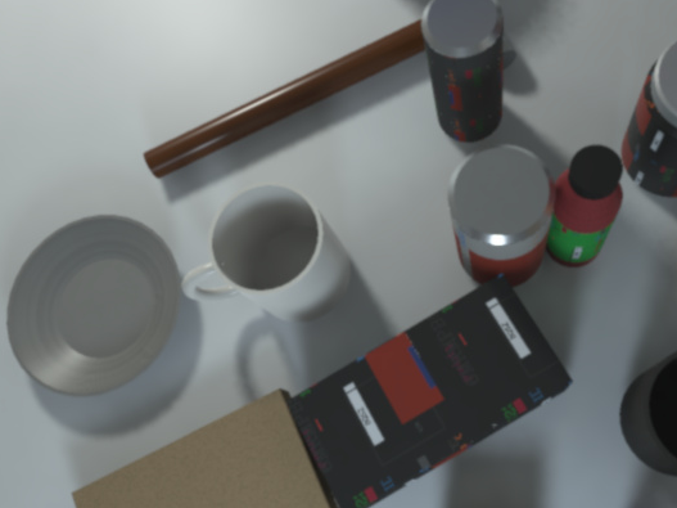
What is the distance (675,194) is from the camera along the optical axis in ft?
1.689

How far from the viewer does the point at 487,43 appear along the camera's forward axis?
45.0cm

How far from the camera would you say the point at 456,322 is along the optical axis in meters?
0.472

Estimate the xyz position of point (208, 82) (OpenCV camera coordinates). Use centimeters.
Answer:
(-11.4, -15.1, 64.5)

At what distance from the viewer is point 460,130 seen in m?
0.552

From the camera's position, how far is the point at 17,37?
0.705 metres

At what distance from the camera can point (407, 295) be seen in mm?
550

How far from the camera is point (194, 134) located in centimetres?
60.2

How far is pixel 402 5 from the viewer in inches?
24.62

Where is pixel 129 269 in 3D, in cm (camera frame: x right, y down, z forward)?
(-17.3, 1.3, 60.4)

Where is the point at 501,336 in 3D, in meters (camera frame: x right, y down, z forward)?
(0.108, 0.054, 0.463)

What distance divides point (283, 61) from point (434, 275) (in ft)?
0.786

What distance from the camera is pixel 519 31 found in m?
0.594

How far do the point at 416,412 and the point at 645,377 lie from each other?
14.7 centimetres
